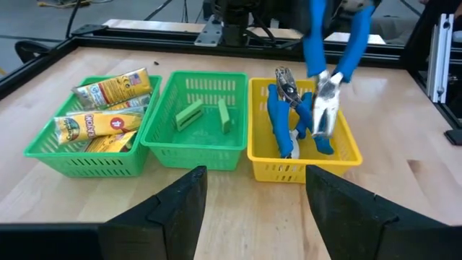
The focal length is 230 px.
How far left/right must the TCP travel to sit in line with the eraser near (191, 113)? Tell me briefly. 7.1 centimeters left.
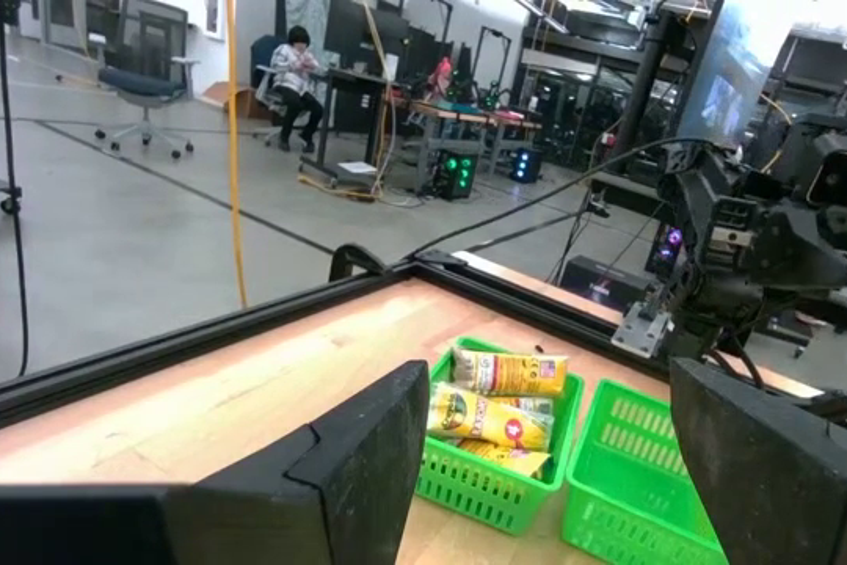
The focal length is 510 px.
How far left/right must the TCP travel to sit in line with the green bin near (488, 493)? Tell me briefly. 1.7 centimeters left.
